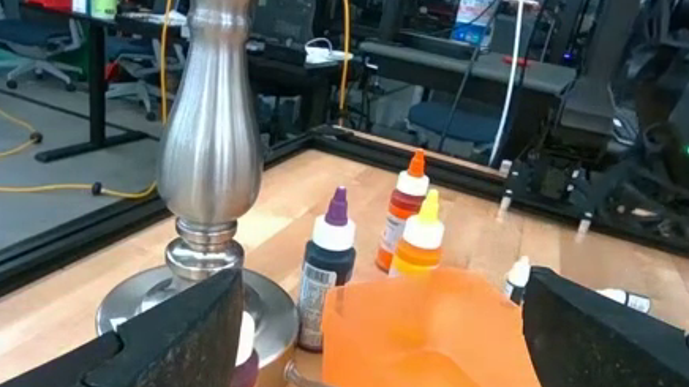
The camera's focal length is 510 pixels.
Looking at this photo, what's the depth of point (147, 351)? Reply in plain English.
Estimated at 2.7 inches.
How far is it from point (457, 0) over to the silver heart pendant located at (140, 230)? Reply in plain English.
I can't see the silver heart pendant here.
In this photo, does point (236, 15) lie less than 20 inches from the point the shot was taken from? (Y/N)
Y
